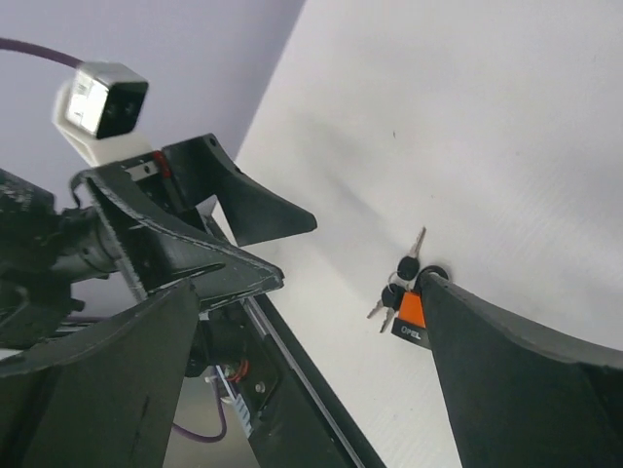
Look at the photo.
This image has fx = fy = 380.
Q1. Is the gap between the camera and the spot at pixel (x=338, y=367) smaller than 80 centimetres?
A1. Yes

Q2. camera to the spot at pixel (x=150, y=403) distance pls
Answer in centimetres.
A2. I'd say 10.4 centimetres.

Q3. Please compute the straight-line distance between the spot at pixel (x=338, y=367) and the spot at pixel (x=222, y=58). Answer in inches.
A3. Looks like 20.9 inches.

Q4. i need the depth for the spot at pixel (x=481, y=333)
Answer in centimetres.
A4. Roughly 9.6 centimetres.

